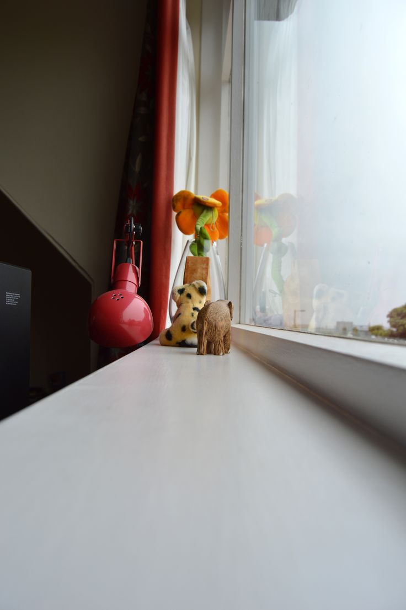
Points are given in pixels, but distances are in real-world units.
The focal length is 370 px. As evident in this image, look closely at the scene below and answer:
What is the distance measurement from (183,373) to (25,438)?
272mm

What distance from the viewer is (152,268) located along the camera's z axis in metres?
1.47

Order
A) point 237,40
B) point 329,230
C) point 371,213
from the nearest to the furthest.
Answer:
point 371,213 → point 329,230 → point 237,40

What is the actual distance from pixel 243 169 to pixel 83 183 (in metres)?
1.03

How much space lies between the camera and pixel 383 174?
1.04 feet

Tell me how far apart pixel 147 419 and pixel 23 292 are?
77cm

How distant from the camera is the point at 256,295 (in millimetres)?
1008

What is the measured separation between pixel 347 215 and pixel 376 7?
19cm

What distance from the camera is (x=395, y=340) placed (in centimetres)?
29

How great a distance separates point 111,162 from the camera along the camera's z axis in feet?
6.37

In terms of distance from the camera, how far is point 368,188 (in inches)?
13.7

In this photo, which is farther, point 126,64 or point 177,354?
point 126,64

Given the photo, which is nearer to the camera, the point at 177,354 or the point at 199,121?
the point at 177,354

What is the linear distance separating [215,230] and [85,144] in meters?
1.02

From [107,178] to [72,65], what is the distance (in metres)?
0.64

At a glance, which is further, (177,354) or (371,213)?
(177,354)

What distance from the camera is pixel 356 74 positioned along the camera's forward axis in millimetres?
388

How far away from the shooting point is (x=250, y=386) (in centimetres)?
39

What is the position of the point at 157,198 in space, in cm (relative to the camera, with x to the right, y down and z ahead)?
(-18, -43, 147)

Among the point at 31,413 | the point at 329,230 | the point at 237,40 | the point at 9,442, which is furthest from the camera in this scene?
the point at 237,40

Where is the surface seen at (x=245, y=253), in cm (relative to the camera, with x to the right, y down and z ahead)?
(14, -17, 120)

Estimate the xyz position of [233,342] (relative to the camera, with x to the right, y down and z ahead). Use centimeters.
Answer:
(8, 10, 94)

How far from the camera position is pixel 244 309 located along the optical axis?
46.8 inches
